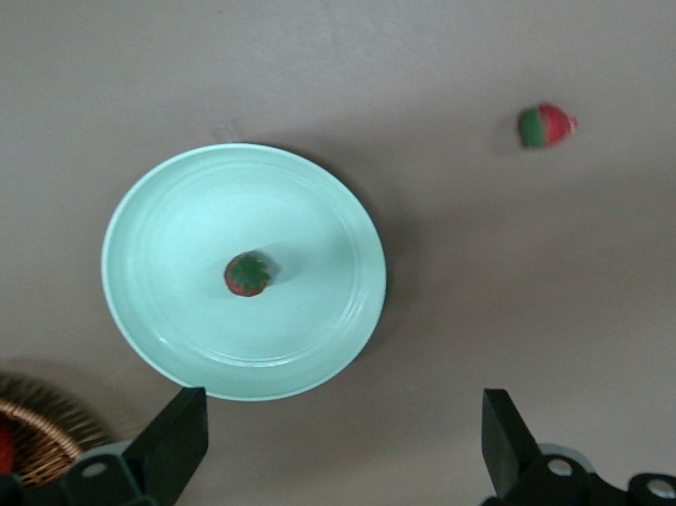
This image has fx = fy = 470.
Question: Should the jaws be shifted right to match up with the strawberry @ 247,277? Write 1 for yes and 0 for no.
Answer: 0

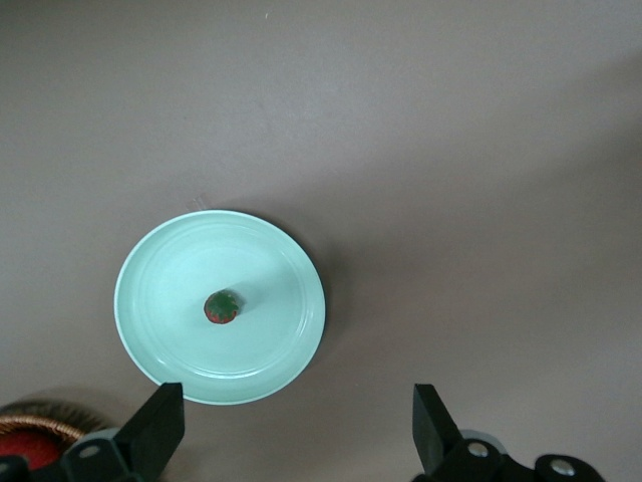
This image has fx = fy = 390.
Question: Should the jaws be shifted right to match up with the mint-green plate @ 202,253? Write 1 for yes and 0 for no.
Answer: 0

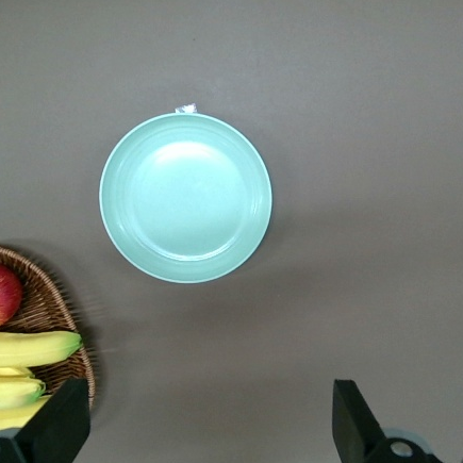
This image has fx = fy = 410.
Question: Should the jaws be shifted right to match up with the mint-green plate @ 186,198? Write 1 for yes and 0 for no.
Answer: 0

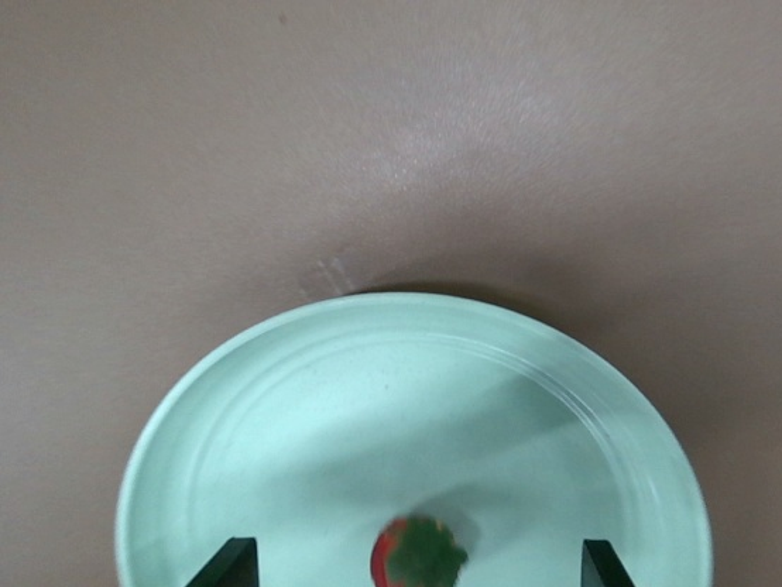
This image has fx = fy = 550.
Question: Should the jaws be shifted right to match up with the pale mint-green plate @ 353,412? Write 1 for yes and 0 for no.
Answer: 0

